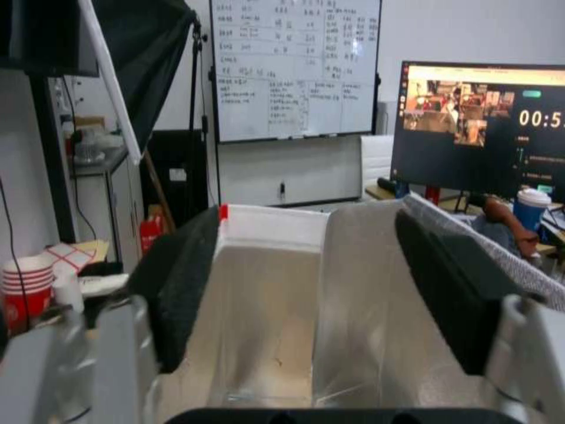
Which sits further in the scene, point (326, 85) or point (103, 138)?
point (326, 85)

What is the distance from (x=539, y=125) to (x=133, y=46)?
55.95 inches

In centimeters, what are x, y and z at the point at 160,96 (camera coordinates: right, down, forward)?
(-46.7, -33.5, 106.8)

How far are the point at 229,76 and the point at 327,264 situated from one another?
2201 millimetres

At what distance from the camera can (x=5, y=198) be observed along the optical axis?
0.815 metres

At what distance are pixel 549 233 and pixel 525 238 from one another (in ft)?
0.509

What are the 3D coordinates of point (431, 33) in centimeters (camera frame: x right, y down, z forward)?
(133.9, -125.0, 261.2)

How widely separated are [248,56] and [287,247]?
2205 millimetres

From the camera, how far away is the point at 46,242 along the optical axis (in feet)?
3.450

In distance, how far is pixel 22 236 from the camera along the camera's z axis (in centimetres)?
90.5

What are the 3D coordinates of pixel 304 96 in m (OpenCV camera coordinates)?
(0.165, -0.753, 2.431)

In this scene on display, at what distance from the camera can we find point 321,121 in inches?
99.33

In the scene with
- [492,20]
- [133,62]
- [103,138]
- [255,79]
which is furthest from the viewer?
[492,20]

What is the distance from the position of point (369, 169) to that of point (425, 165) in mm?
551

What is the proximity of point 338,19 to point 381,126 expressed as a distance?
2.634ft

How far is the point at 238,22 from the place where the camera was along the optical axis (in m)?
2.168

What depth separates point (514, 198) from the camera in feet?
3.453

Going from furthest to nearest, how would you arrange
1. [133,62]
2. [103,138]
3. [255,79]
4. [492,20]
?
[492,20]
[255,79]
[103,138]
[133,62]

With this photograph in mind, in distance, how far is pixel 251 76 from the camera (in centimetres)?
229.6

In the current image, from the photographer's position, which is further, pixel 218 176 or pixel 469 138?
pixel 218 176

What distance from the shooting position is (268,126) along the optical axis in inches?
96.10

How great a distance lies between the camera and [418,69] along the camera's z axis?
1.096 m

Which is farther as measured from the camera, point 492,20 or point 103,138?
point 492,20
